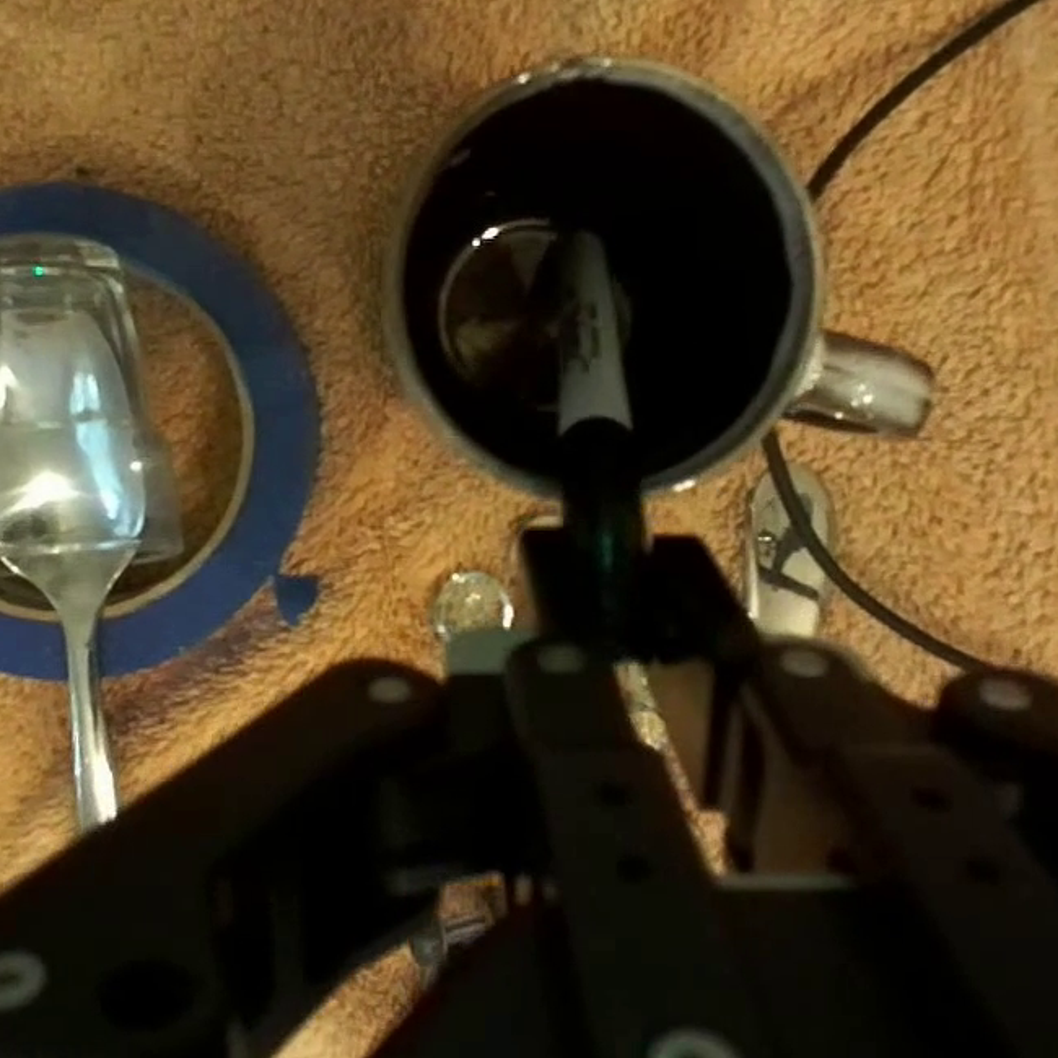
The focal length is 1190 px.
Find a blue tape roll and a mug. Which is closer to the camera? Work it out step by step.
Blue tape roll: pixel (160, 243), depth ≈ 25.5 cm
Mug: pixel (601, 145), depth ≈ 22.5 cm
Comparison: 22.5 < 25.5
Answer: mug
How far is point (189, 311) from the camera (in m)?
0.270
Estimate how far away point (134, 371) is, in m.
0.236
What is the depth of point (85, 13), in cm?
27.5
